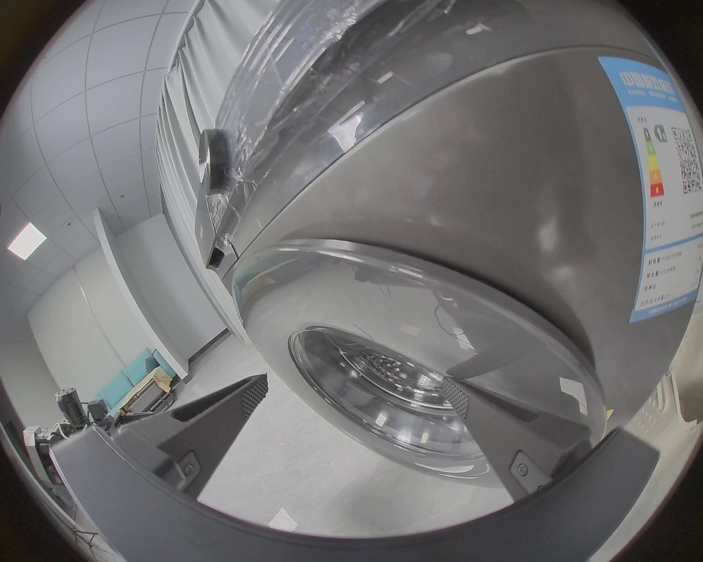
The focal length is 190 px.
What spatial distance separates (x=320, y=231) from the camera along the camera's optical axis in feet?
0.319

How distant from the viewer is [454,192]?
5.7cm

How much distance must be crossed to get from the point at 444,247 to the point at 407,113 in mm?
50

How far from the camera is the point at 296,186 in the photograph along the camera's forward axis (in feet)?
0.300

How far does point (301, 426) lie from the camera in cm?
77.1

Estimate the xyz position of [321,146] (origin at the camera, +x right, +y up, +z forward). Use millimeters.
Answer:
(-13, 59, 73)

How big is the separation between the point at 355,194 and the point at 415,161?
28 millimetres

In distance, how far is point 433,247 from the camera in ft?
0.233

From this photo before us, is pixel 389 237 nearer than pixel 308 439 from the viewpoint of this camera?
Yes

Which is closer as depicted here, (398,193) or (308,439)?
(398,193)

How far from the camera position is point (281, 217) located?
0.358 feet

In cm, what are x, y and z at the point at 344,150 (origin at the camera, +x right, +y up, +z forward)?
(-0.3, 5.3, 6.8)

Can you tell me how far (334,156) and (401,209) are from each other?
37 millimetres

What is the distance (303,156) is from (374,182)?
4.0 cm

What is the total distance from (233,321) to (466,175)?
5.276 ft

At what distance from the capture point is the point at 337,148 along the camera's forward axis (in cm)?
6.9

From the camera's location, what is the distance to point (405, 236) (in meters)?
0.075

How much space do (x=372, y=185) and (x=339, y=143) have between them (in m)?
0.023

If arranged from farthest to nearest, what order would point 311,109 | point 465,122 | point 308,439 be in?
1. point 308,439
2. point 311,109
3. point 465,122

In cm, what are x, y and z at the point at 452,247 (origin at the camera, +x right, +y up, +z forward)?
(3.8, 1.3, 6.7)

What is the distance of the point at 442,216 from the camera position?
63 millimetres

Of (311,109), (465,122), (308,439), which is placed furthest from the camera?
(308,439)

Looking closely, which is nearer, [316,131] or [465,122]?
[465,122]
